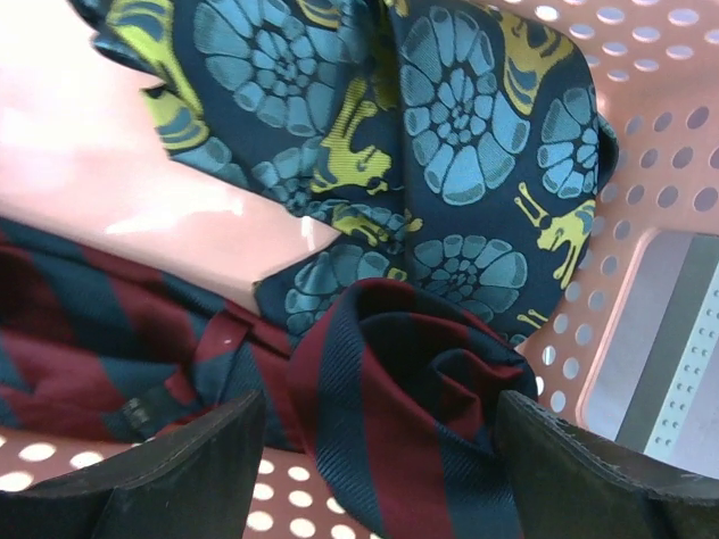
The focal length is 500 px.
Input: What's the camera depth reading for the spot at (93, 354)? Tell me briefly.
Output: 16.5 cm from the camera.
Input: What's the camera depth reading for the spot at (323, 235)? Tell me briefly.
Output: 20.8 cm from the camera.
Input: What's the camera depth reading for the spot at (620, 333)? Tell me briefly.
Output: 18.8 cm from the camera.
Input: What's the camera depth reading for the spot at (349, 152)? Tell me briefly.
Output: 16.9 cm from the camera.
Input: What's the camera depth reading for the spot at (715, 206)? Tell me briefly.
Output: 15.4 cm from the camera.
